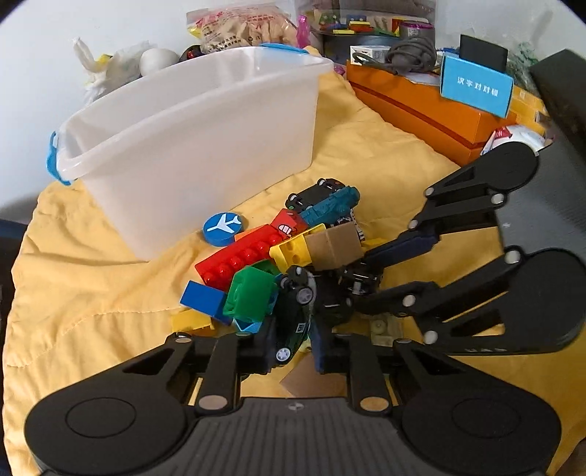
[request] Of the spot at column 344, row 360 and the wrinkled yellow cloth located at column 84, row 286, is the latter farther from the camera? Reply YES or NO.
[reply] YES
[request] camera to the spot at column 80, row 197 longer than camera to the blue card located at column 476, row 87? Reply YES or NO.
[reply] YES
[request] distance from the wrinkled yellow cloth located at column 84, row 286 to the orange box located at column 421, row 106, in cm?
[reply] around 47.6 cm
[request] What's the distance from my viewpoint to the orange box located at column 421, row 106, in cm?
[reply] around 31.7 cm
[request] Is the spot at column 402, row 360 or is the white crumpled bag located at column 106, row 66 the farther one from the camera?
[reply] the white crumpled bag located at column 106, row 66
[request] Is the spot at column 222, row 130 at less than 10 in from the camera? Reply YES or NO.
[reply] YES
